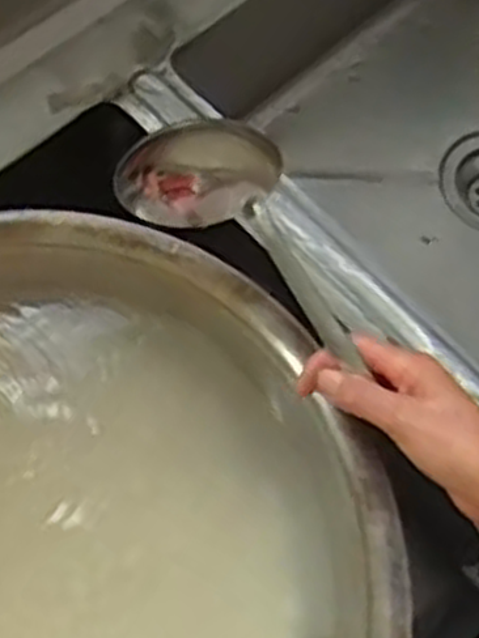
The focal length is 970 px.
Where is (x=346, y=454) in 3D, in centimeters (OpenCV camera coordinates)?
(5.9, 7.4, 57.1)

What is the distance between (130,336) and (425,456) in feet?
0.69

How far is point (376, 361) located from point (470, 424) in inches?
2.55

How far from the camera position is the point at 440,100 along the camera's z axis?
2.981ft

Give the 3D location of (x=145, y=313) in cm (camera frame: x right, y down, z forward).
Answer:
(-6.1, -0.5, 63.0)

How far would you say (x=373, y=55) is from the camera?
91.2 cm

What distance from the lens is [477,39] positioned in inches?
36.69

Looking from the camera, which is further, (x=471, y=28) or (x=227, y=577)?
(x=471, y=28)

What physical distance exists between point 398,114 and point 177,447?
1.432ft

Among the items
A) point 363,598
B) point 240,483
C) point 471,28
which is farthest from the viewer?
point 471,28

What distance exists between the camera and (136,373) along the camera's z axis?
0.63 metres

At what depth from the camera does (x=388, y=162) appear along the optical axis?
899 millimetres

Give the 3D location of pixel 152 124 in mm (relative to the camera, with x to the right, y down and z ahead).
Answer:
(-59, -132, 649)

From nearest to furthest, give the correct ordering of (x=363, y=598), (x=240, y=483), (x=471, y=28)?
1. (x=363, y=598)
2. (x=240, y=483)
3. (x=471, y=28)

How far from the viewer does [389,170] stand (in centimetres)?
89.7

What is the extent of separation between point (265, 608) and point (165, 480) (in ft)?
0.30

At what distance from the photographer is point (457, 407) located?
1.703 ft

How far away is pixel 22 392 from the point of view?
2.016 feet

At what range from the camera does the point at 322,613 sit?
58.6cm

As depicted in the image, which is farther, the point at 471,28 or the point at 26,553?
the point at 471,28

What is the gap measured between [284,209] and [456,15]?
0.43m

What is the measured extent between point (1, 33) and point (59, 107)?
100 mm
